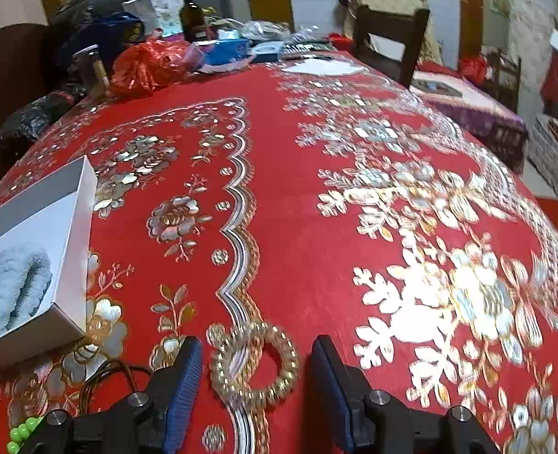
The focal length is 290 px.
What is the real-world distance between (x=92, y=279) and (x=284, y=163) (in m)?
0.181

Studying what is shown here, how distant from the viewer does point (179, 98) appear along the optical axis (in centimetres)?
46.6

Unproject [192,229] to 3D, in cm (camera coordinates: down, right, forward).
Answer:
(0.1, -6.0, 19.3)

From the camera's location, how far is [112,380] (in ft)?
0.373

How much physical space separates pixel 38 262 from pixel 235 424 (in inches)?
6.90

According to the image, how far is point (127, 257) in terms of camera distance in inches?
7.04

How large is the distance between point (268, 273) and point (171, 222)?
88 millimetres

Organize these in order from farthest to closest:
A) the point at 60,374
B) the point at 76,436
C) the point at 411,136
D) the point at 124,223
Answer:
1. the point at 411,136
2. the point at 124,223
3. the point at 60,374
4. the point at 76,436

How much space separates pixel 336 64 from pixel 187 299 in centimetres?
63.2

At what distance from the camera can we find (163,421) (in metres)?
0.060

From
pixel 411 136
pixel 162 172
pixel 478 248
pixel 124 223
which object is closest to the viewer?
pixel 478 248

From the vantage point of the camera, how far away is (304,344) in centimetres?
12.7

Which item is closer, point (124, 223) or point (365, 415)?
point (365, 415)

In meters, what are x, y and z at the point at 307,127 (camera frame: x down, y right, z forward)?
(-0.110, 0.033, 0.301)

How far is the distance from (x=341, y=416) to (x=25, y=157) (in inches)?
30.15

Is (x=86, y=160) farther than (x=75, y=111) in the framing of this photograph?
No

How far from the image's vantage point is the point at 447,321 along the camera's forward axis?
12.8 centimetres

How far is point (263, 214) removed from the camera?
0.198 metres

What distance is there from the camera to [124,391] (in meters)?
0.109

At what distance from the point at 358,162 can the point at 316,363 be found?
18.6 centimetres

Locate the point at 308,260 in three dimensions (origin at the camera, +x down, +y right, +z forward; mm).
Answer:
(20, 17, 165)

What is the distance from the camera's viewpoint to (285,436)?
0.313 feet

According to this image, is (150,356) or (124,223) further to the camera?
(124,223)
